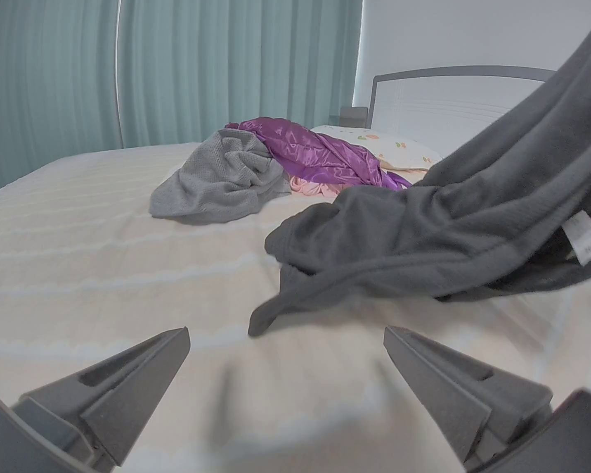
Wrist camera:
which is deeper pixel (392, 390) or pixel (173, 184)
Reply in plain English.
Looks like pixel (173, 184).
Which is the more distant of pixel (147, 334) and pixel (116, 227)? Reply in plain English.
That's pixel (116, 227).
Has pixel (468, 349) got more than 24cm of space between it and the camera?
No
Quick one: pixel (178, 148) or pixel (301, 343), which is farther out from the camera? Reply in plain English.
My answer is pixel (178, 148).
